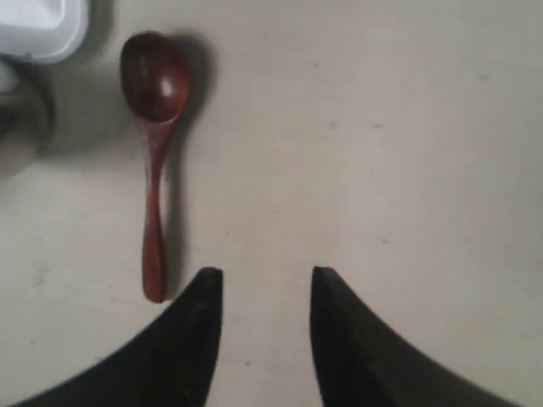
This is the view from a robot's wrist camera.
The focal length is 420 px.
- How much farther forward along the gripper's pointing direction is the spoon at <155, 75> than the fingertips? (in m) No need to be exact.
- Estimated 0.13 m.
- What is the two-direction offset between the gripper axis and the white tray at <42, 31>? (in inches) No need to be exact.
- Go 5 in left and 3 in up.
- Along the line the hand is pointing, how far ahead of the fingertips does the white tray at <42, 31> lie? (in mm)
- Approx. 159 mm.
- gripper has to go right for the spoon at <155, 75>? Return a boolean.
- False
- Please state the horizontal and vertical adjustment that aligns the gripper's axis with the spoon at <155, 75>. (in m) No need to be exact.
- Go 0.06 m left and 0.05 m up.
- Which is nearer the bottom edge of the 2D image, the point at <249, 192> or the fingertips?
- The fingertips are closer to the bottom edge than the point at <249, 192>.
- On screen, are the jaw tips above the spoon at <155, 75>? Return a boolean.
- False.
